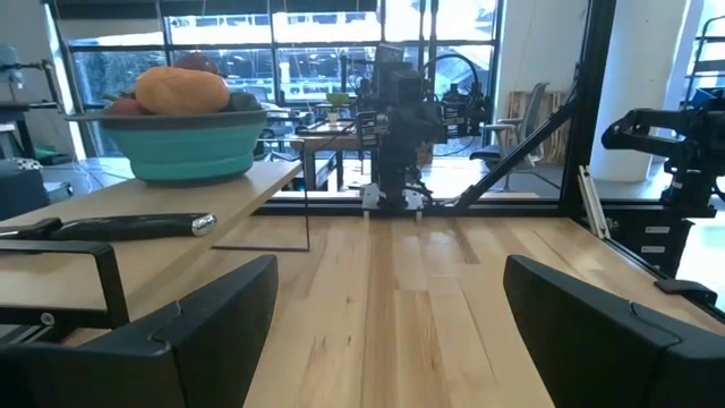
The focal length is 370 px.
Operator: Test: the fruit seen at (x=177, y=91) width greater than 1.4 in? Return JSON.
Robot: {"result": true}
